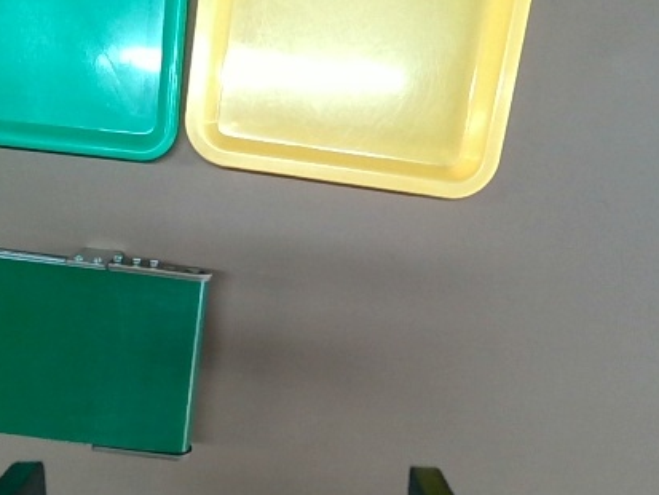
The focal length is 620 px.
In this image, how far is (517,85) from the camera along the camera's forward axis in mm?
552

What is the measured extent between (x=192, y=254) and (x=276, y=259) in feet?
0.249

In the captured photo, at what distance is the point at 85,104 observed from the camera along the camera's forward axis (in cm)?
51.6

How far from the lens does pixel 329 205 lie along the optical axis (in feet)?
1.811

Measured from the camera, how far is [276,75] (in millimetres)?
530

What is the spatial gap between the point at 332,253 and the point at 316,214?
0.038m

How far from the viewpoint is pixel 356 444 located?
593mm

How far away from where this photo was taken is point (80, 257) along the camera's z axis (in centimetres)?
48.3

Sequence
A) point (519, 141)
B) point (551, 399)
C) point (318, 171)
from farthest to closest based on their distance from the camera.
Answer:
point (551, 399) → point (519, 141) → point (318, 171)

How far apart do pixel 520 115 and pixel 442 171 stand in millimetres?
85

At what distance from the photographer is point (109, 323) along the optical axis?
1.571 feet

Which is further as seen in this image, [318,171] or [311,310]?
[311,310]

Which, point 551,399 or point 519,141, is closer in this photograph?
point 519,141

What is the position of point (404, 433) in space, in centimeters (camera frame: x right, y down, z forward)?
(7.1, 17.8, 59.6)

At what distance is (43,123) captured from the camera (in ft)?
1.683

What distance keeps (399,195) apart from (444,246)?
0.062 metres

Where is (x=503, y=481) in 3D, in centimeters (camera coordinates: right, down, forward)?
(16.9, 22.9, 61.4)

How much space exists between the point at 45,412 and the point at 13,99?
10.51 inches

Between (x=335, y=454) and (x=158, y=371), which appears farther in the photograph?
(x=335, y=454)

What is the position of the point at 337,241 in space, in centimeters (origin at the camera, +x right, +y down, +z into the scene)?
(0.6, -0.5, 55.8)

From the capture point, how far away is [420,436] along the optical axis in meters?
0.598

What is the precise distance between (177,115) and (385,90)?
7.06 inches

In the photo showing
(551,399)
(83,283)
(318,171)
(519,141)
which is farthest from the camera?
(551,399)
